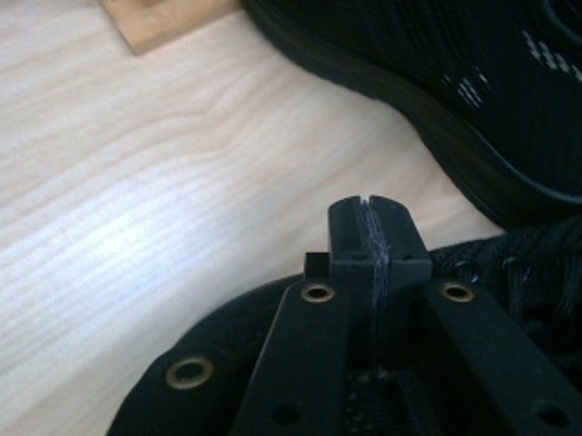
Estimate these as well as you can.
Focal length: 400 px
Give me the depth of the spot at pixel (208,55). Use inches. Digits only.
9.6
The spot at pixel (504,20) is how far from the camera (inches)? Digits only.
5.5
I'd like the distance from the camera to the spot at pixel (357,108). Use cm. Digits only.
23.0
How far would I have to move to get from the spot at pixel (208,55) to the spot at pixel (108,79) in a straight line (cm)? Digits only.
5.9
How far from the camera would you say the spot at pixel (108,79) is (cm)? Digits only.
24.0
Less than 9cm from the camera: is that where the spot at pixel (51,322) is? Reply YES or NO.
NO
